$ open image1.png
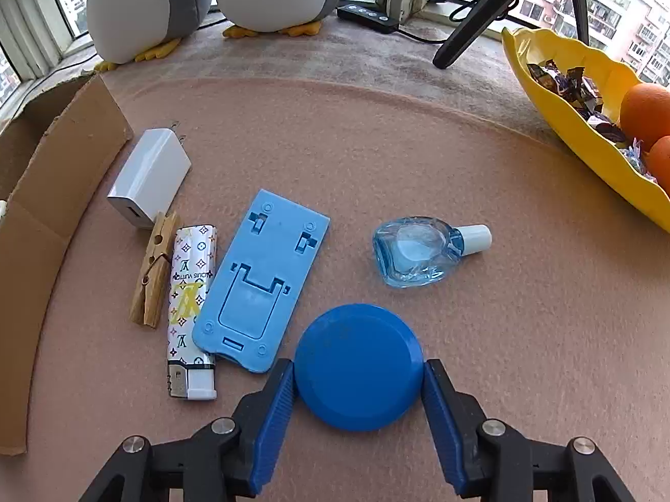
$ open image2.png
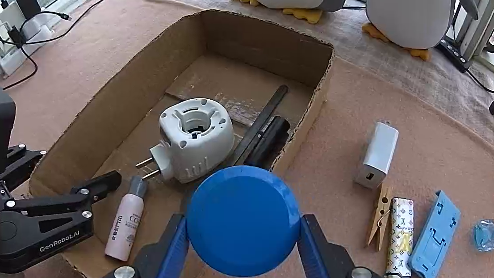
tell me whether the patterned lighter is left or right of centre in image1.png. Left
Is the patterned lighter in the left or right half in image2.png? Right
